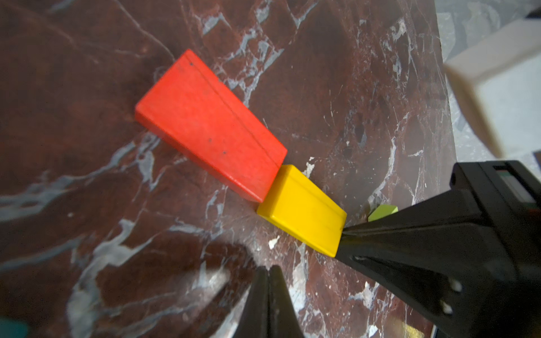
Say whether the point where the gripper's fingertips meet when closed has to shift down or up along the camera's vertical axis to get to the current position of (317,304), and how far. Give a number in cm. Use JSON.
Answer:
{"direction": "down", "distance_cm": 3.7}

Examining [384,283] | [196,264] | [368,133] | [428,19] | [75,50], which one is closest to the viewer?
[75,50]

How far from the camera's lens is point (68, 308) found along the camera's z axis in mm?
61

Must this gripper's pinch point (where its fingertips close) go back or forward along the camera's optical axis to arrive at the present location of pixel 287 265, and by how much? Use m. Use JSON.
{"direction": "forward", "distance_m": 0.020}

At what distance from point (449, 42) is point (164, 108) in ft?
1.878

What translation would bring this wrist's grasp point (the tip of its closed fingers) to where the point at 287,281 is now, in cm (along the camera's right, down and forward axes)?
(1.1, 1.4, 2.0)

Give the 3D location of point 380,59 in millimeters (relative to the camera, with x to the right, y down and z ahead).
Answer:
(115, -106, 196)

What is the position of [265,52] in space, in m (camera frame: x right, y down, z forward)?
(-0.002, -0.063, 0.109)

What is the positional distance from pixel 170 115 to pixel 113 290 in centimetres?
6.2

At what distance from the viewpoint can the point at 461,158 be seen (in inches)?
18.12

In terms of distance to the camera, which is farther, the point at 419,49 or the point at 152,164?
the point at 419,49

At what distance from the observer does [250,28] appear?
0.341ft

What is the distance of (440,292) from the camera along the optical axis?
10.6 centimetres

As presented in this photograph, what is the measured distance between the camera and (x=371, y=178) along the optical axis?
179 mm

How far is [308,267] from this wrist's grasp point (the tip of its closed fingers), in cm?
4.2

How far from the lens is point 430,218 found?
10.1 centimetres

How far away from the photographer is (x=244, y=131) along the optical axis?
3.29 inches

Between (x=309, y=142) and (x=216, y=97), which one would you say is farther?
(x=309, y=142)

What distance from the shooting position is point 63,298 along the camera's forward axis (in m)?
0.060

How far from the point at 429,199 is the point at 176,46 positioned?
15.0 cm

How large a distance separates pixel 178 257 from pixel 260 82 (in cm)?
9.2

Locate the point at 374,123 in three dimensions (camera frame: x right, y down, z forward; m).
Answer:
(0.104, -0.041, 0.185)

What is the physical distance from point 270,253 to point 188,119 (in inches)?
3.10

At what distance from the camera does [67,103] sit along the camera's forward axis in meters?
0.062

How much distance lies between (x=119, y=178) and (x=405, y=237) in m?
0.136

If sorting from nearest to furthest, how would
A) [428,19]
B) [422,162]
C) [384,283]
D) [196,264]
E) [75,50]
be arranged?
[75,50] < [196,264] < [384,283] < [422,162] < [428,19]

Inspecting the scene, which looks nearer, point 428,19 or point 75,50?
point 75,50
